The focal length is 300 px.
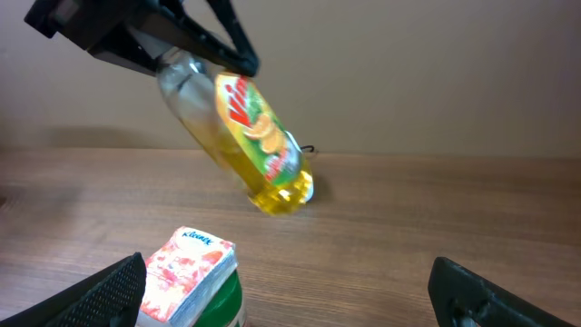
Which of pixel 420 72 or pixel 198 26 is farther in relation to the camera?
pixel 420 72

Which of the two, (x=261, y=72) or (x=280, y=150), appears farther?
(x=261, y=72)

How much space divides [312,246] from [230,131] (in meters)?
0.243

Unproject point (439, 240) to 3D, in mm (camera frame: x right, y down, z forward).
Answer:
(194, 98, 372)

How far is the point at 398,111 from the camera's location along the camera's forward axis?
22.34 inches

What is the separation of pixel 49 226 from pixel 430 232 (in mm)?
568

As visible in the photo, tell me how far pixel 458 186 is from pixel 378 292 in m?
0.273

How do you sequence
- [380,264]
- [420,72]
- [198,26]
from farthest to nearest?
1. [420,72]
2. [380,264]
3. [198,26]

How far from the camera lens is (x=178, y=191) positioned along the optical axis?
0.535 meters

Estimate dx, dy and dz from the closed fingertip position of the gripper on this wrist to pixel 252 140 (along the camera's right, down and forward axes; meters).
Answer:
(-0.022, -0.050, 0.097)

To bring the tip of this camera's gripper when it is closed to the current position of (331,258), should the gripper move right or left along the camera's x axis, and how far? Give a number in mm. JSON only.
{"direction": "right", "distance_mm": 54}

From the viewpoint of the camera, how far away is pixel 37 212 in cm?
50.0

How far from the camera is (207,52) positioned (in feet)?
0.538

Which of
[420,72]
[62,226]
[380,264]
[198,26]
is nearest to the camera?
[198,26]

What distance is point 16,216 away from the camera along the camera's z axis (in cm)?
49.2

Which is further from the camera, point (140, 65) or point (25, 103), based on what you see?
point (25, 103)

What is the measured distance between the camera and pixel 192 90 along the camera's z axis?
175mm

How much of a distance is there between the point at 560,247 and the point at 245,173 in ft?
1.289

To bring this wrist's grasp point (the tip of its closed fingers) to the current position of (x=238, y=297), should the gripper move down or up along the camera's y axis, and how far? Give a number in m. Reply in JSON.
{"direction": "down", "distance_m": 0.075}

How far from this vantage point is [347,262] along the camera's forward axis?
34.8cm

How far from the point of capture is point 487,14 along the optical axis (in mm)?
467

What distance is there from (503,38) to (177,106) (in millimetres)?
541

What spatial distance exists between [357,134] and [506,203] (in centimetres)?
27.8

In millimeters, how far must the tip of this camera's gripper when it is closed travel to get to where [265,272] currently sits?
267

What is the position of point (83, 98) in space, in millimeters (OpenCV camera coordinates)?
(-505, -159, 720)

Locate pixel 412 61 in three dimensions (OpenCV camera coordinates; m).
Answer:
(0.223, -0.181, 0.523)

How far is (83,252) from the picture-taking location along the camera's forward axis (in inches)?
15.59
